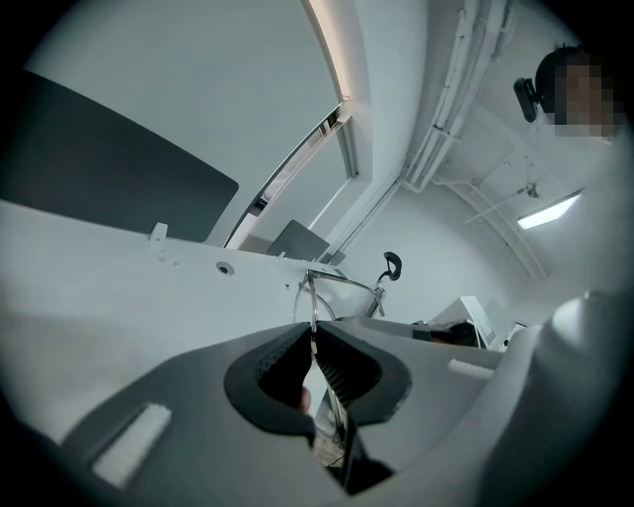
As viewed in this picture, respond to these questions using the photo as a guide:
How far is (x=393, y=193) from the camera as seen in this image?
2.547 m

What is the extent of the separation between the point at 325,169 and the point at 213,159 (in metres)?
0.825

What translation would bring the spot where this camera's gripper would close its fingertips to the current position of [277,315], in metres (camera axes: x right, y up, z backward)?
(-0.130, -0.165, -0.358)

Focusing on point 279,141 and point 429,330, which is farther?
point 279,141

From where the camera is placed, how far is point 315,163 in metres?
0.929

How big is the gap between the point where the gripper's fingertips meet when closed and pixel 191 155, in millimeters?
421

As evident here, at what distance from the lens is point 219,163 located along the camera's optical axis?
0.464m

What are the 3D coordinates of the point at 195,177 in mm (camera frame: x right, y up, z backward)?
(-296, 181, -293)

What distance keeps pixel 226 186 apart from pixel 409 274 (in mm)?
2850

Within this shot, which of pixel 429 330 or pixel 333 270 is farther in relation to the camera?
pixel 333 270

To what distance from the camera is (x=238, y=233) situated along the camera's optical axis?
3.073 feet

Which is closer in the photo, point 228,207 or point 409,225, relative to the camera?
point 228,207

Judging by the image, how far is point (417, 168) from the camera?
1.952m

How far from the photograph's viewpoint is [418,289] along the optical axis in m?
2.293

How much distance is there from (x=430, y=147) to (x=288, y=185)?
6.553 feet

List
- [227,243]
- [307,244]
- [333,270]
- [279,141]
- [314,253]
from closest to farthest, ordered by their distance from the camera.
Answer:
[279,141] → [227,243] → [307,244] → [314,253] → [333,270]

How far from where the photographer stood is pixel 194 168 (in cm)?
27.6

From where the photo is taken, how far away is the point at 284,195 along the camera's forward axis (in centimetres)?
92.8

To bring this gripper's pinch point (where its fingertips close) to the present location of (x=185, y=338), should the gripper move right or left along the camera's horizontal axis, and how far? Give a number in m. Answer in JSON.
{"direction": "left", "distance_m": 0.248}

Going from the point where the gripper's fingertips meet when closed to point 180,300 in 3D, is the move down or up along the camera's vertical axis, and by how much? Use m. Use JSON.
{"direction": "down", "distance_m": 0.057}

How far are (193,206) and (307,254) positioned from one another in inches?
37.08

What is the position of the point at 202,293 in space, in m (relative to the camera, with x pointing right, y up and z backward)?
(-0.280, -0.109, -0.316)

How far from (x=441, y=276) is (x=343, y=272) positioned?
1.819 m

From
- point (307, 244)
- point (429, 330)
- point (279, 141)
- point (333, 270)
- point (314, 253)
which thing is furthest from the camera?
point (333, 270)

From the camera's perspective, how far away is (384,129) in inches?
33.76

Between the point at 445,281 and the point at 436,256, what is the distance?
0.486 metres

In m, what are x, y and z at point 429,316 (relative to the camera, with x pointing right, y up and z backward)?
(2.077, -1.198, -2.174)
